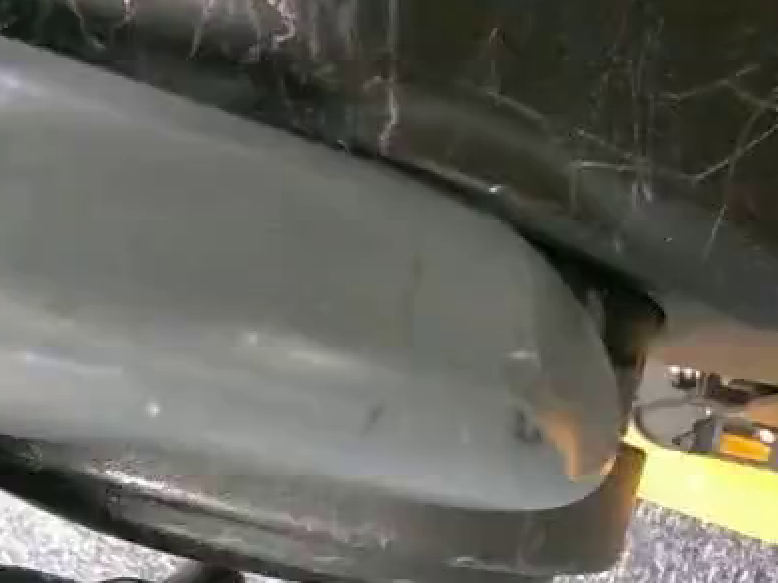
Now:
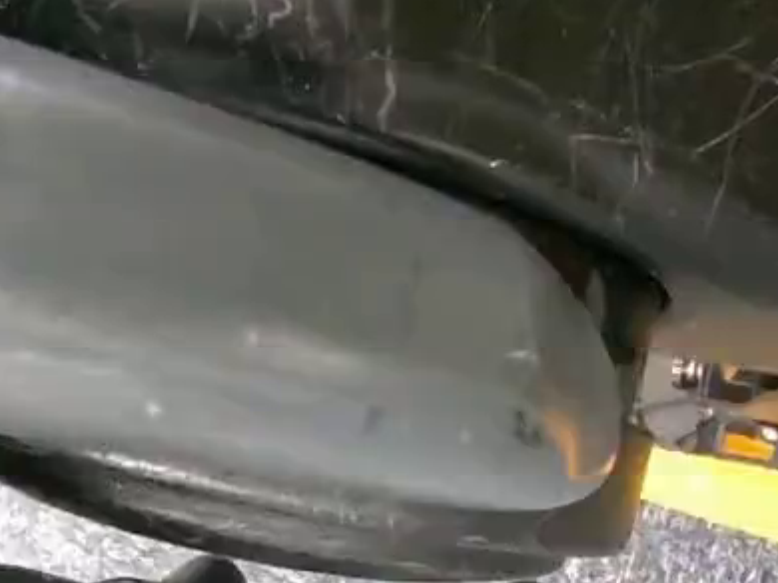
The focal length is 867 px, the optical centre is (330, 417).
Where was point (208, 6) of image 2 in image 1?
[212, 29]
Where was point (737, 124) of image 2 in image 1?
[737, 151]
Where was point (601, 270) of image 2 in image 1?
[599, 290]
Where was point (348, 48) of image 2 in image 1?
[351, 73]
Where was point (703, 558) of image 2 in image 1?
[696, 557]
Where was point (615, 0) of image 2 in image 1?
[618, 27]
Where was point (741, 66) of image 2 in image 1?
[742, 94]
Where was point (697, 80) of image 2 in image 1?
[698, 107]
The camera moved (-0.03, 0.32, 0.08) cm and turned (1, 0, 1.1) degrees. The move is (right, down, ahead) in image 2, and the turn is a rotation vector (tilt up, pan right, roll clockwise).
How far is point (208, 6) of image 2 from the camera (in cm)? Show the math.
Same point in image 1: (212, 29)
Lens distortion: small
Corrected for the turn = (212, 29) rotated by (-1, 0, -1.1) degrees = (206, 49)
Shift in y = 49 - 6 = 43 px
Pixels from centre = 49 - 417 = -368 px
Depth = (focal length * move down - pixels from centre * move ahead) / shift = (867 * 0.32 - (-368) * 0.08) / 43 = (277.44 - (-29.44)) / 43 = 306.88 / 43 = 7.1 cm
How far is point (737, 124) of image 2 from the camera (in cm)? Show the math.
Same point in image 1: (737, 151)
Lens distortion: small
Corrected for the turn = (737, 151) rotated by (-1, 0, -1.1) degrees = (730, 160)
Shift in y = 160 - 124 = 36 px
Pixels from centre = 160 - 417 = -257 px
Depth = (focal length * move down - pixels from centre * move ahead) / shift = (867 * 0.32 - (-257) * 0.08) / 36 = (277.44 - (-20.56)) / 36 = 298 / 36 = 8.3 cm
